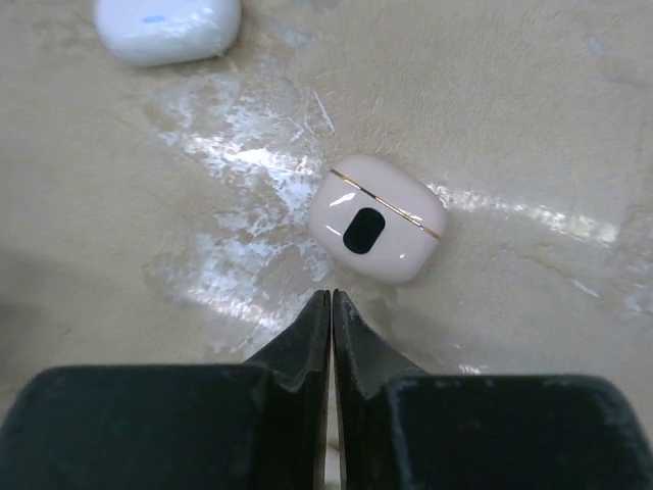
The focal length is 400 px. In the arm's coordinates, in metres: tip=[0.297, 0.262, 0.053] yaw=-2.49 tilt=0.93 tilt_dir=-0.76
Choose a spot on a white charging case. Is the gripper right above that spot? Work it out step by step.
White charging case: pixel (148, 33)
Spot straight below the gripper: (347, 293)
Offset right in the image ≈ -0.081 m
Offset up in the image ≈ 0.113 m
Image right, in the arm's axes = (cos(yaw), sin(yaw)) = (cos(-2.49), sin(-2.49)) = (-0.795, -0.606)
Image up, in the arm's axes = (-sin(yaw), cos(yaw)) = (0.606, -0.795)
Move = offset right × image right + offset up × image up = -0.081 × (-0.795, -0.606) + 0.113 × (0.606, -0.795) = (0.133, -0.041) m
Goal = tip + move = (0.297, 0.262) + (0.133, -0.041) = (0.430, 0.221) m
Distance to move = √(0.133² + (-0.041)²) = 0.139 m
Lined up (within 0.02 m)? 0.139 ≥ 0.02, so no
